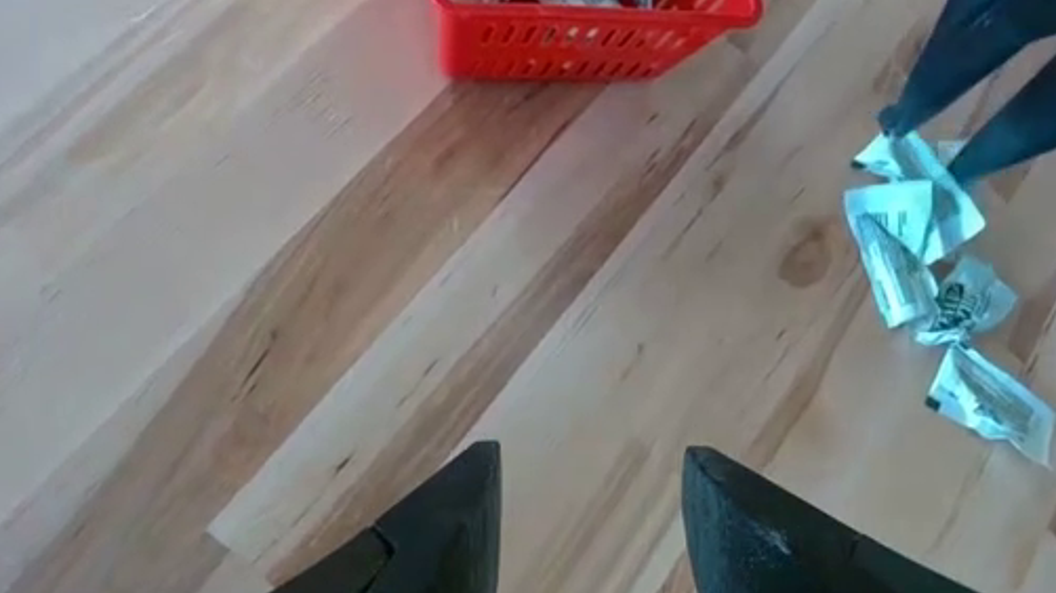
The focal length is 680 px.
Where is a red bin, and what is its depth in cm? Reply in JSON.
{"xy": [585, 30], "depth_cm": 22.2}
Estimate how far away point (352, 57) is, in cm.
24.8
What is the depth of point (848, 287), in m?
0.287
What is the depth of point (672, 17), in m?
0.219
